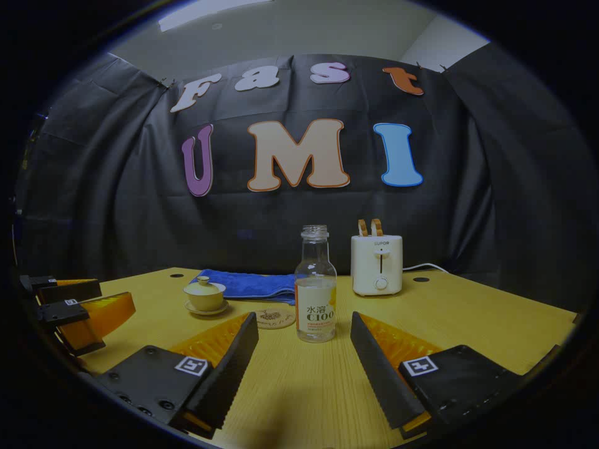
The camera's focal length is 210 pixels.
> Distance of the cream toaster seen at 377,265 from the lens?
46.4 cm.
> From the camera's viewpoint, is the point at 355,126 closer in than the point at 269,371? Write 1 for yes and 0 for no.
0
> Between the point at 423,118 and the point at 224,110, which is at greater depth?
The point at 224,110.
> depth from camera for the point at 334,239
72.3 cm.
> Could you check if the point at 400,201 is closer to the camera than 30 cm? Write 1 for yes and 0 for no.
0
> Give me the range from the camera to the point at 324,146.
70.7 cm.
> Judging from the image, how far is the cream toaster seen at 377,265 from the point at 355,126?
61.7 cm.
